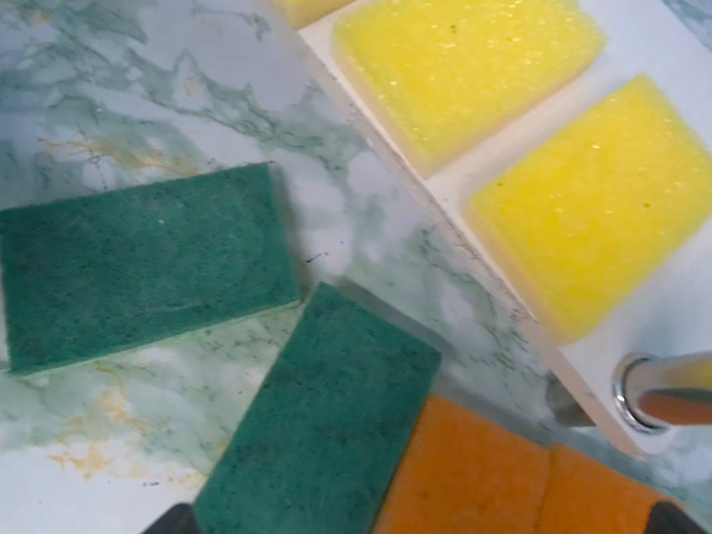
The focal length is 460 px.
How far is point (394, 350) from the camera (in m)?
0.220
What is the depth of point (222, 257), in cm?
21.8
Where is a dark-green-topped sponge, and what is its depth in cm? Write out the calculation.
Pixel: (125, 268)
Edge pixels: (129, 188), (157, 340)
Span in pixels = √((157 - 129)² + (340 - 188)²) = 155 px
True span ≈ 7.0 cm
Distance from the camera = focal length · true span / span in pixels = 460 · 7.0 / 155 = 20.8 cm
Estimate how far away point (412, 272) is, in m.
0.258
